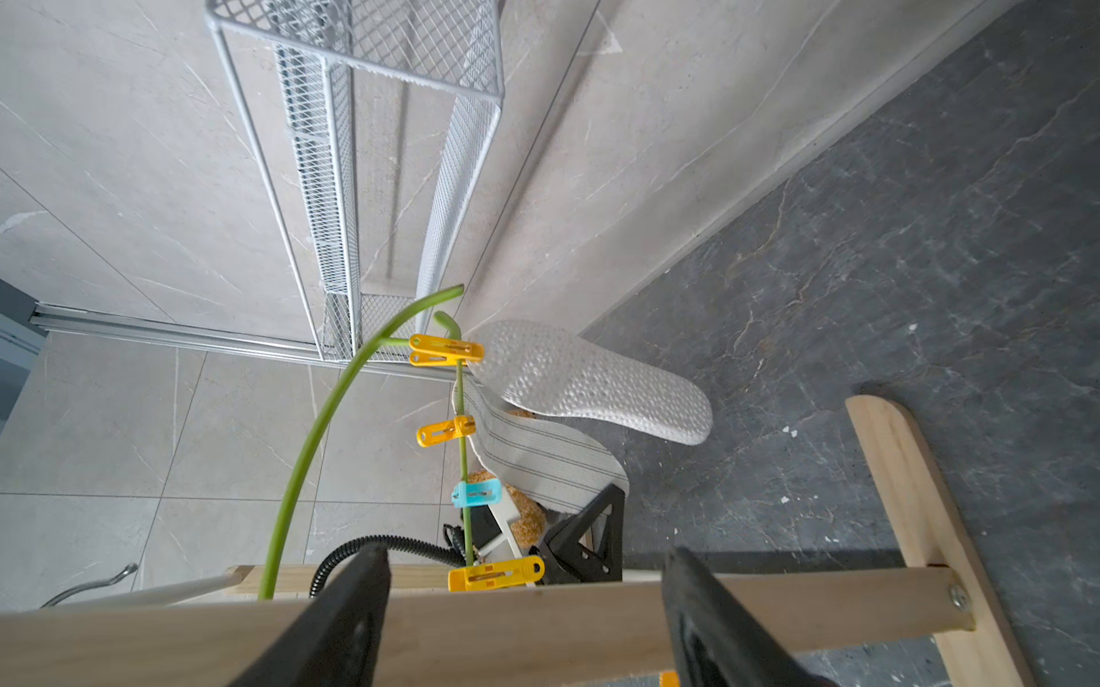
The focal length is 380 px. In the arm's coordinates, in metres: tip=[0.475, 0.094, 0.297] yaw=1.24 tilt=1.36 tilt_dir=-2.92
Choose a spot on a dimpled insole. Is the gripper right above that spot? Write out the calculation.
Dimpled insole: at (594, 379)
Where the gripper would land: (1077, 580)
Offset right in the image ≈ -0.151 m
Offset up in the image ≈ 0.133 m
Image right, in the arm's axes = (cos(yaw), sin(yaw)) = (cos(1.24), sin(1.24)) = (0.325, 0.946)
Image up, in the arm's axes = (-sin(yaw), cos(yaw)) = (-0.946, 0.325)
Move = offset right × image right + offset up × image up = -0.151 × (0.325, 0.946) + 0.133 × (-0.946, 0.325) = (-0.175, -0.100) m
New position = tip + move = (0.475, 0.094) + (-0.175, -0.100) = (0.300, -0.006) m
Length of the move = √((-0.175)² + (-0.100)²) = 0.202 m
Lined up (within 0.02 m)? 0.202 ≥ 0.02, so no
